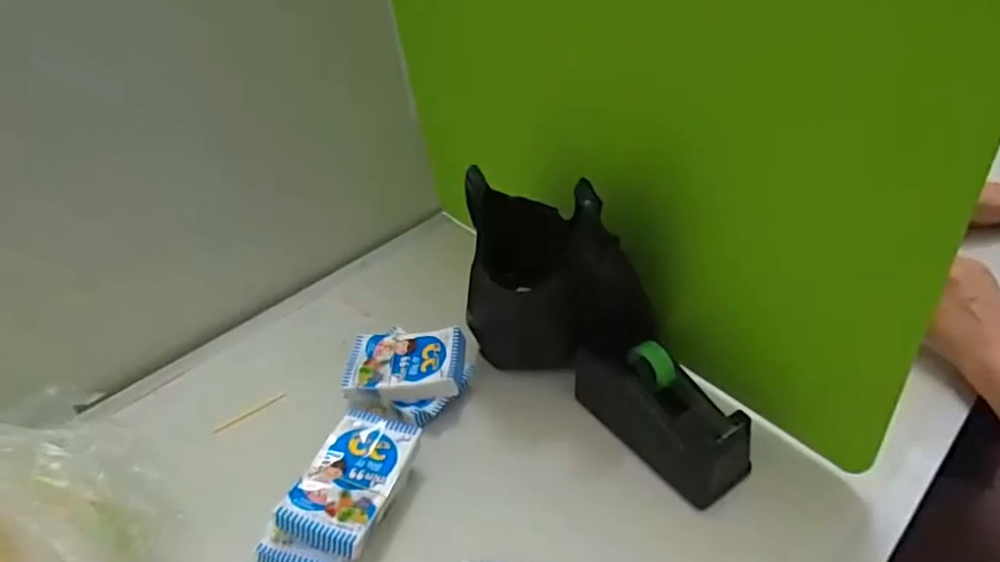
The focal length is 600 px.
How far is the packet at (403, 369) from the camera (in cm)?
57.4
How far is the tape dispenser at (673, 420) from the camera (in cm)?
50.1
